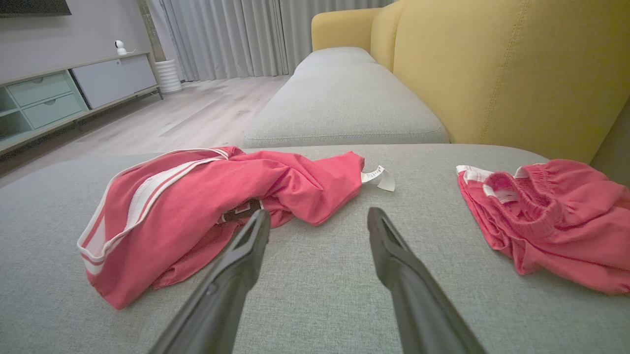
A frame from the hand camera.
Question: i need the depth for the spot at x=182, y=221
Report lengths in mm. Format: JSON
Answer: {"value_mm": 213}

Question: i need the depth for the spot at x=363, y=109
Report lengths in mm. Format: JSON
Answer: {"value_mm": 659}

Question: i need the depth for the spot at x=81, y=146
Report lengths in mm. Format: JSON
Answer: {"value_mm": 1686}

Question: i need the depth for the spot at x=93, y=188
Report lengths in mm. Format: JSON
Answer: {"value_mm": 372}

